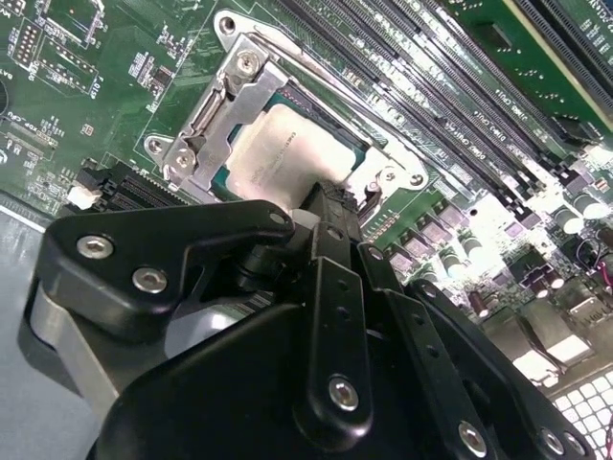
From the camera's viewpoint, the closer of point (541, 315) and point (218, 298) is point (218, 298).
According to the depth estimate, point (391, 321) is 93mm from the camera.
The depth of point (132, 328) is 66mm.
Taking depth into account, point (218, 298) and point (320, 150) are 73mm apart.
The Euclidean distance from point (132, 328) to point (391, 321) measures 58mm.
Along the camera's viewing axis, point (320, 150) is 147mm out.
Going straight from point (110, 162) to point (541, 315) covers 213mm.
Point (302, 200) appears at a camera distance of 159mm.
